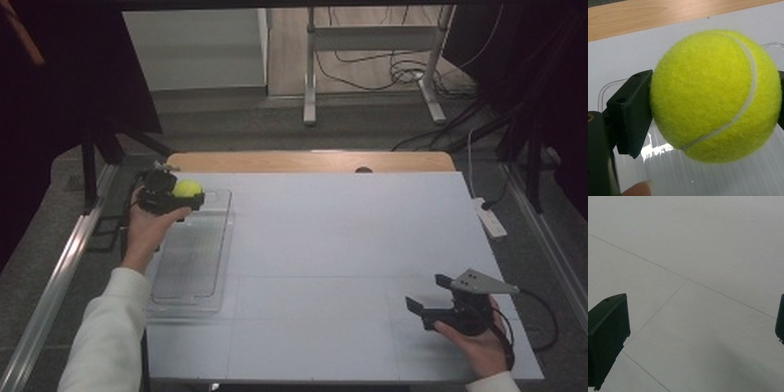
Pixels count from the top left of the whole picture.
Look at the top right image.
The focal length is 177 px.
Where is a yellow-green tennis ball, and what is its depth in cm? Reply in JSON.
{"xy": [714, 94], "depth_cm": 7.7}
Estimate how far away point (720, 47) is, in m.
0.082
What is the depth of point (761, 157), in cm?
18.3
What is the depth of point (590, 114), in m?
0.076
